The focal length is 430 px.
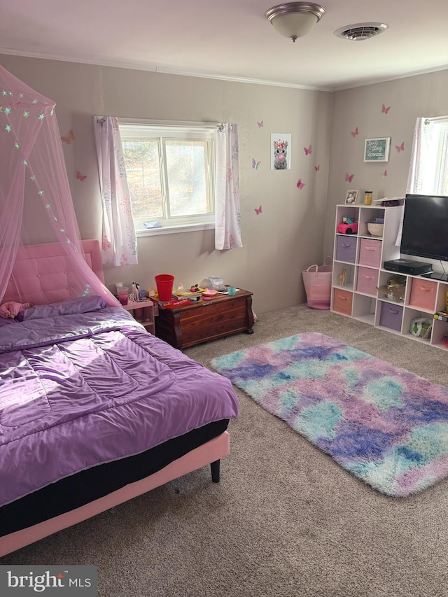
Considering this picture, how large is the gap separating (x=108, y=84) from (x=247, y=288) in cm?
257

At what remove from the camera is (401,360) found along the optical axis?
154 inches

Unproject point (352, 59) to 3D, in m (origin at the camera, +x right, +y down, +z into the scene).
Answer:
(1.12, -2.08, 3.77)

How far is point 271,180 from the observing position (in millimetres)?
5059

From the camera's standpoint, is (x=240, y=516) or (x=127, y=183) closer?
(x=240, y=516)

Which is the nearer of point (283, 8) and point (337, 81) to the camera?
point (283, 8)

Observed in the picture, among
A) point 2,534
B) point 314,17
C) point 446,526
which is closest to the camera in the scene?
point 2,534

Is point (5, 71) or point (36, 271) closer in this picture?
point (5, 71)

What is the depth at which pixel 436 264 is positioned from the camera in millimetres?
4512

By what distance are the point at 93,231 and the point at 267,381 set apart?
2.06m

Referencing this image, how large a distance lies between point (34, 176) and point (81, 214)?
807 mm

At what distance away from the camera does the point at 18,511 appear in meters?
1.80

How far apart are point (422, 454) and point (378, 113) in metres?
3.70

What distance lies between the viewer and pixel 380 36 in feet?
10.2

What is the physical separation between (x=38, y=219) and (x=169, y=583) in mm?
2552

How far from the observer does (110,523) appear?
219 cm

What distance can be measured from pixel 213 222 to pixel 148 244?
31.8 inches

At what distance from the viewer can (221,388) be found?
2.38 meters

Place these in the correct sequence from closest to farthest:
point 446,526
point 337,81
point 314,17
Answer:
point 446,526 → point 314,17 → point 337,81

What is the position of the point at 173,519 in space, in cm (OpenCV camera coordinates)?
(-25, 113, 221)

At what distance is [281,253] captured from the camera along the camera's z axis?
537cm

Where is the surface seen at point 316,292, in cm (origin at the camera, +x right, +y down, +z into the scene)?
(114, -8, 540)

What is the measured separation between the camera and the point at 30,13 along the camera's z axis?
253cm
